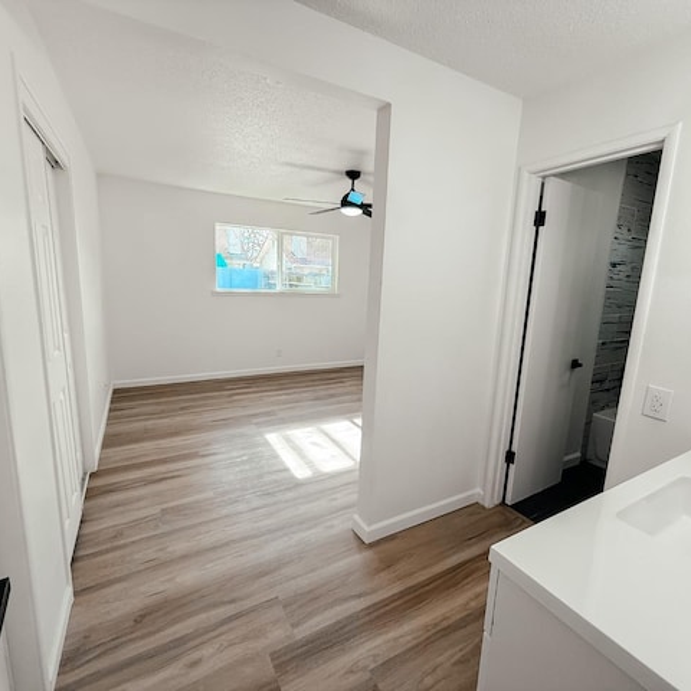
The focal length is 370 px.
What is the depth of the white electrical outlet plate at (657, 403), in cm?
160.7
